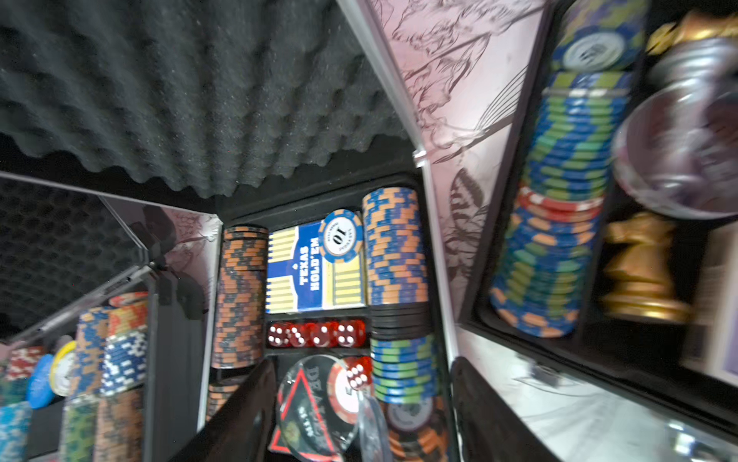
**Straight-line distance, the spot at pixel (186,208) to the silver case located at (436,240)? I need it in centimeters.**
21.2 cm

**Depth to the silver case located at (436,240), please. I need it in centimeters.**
16.4 cm

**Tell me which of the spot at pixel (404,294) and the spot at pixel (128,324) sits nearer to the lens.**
The spot at pixel (404,294)

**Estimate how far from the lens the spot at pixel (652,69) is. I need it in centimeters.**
14.3 cm

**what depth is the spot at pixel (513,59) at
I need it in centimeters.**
20.2 cm

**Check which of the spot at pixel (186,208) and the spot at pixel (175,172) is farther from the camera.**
The spot at pixel (186,208)

